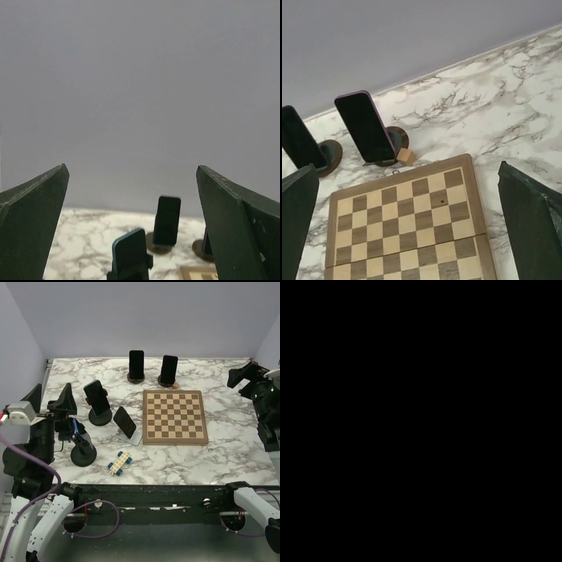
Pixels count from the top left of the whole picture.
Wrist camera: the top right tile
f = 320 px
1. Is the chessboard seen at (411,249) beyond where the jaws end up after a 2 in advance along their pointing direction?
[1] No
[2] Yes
2
